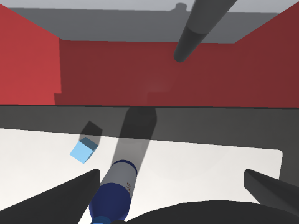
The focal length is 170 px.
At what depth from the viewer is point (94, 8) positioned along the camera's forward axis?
0.690 m

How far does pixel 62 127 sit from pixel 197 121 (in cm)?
30.4

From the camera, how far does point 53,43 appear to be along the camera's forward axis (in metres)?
1.136

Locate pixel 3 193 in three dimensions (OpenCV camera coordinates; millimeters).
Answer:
(-336, 189, 426)

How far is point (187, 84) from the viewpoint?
1.125 metres

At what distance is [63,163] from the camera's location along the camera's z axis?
0.412 metres

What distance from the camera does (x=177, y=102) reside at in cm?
114.0

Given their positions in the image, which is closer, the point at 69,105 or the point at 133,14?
the point at 69,105

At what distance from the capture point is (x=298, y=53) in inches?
42.29

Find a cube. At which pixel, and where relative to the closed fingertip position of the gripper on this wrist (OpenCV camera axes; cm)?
(83,150), offset (-14.8, 4.0, 26.7)

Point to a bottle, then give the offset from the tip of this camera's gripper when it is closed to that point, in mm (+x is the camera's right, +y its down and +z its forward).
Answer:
(114, 194), offset (-68, 90, 175)

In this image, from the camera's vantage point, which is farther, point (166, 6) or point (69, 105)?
point (166, 6)

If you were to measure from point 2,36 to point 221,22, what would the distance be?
1.290 metres

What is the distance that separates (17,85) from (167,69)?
97.0 cm

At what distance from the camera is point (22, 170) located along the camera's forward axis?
41.8 cm

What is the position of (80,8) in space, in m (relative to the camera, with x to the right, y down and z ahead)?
(-0.268, -0.402, 0.700)

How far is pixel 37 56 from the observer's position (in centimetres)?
114.8

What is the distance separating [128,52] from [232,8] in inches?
25.66
